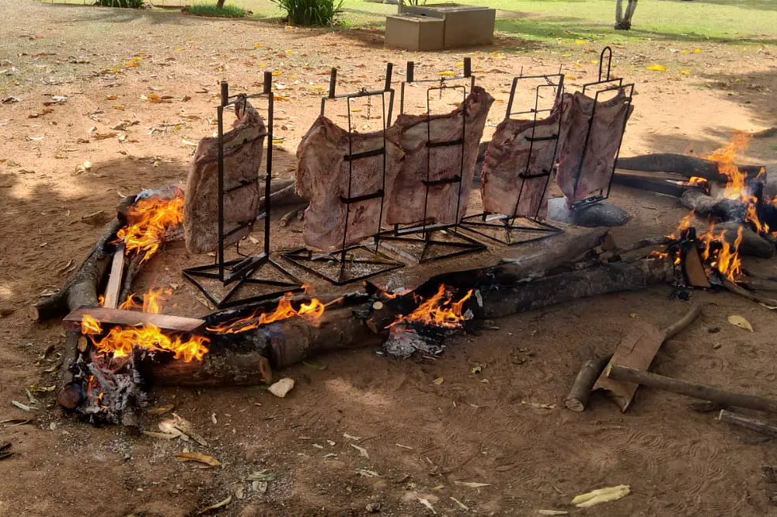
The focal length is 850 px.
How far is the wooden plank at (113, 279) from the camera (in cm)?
491.8
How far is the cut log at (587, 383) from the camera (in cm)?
412.5
